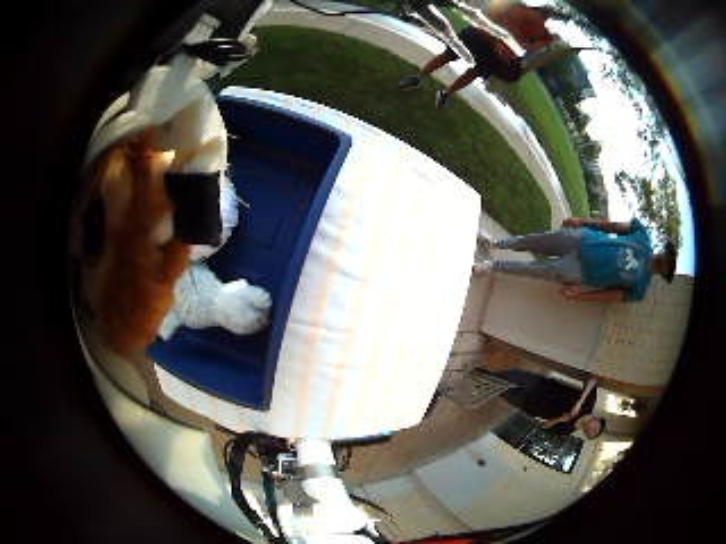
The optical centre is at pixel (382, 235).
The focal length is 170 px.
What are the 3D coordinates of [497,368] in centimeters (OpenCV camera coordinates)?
(152.7, 151.5, 162.7)

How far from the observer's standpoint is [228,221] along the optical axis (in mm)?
177

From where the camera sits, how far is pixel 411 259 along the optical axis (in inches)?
13.59

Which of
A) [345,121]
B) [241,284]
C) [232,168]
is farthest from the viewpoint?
[345,121]

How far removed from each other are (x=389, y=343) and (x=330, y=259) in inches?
8.16

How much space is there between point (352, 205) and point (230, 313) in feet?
0.820

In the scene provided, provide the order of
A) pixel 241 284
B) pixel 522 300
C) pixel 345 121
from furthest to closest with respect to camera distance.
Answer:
1. pixel 522 300
2. pixel 345 121
3. pixel 241 284

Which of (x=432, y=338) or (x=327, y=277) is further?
(x=432, y=338)

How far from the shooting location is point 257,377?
0.190m

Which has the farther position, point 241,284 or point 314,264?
point 314,264

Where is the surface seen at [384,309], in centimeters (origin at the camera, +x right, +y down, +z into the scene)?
(0.9, 11.3, 32.1)

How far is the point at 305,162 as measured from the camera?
25.7 centimetres

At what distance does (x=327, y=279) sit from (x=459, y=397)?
0.614 metres

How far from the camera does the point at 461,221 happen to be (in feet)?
1.334

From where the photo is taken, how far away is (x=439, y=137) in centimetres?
135.5

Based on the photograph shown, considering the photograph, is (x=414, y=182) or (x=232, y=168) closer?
(x=232, y=168)

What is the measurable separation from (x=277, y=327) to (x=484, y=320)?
2031 millimetres

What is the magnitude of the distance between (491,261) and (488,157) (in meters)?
1.234

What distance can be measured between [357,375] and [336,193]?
1.158ft

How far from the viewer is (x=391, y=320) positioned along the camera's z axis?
327 millimetres

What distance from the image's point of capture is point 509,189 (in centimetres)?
181.1

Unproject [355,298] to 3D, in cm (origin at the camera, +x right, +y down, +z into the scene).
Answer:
(-4.4, 8.4, 29.8)

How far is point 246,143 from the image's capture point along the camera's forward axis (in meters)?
0.212
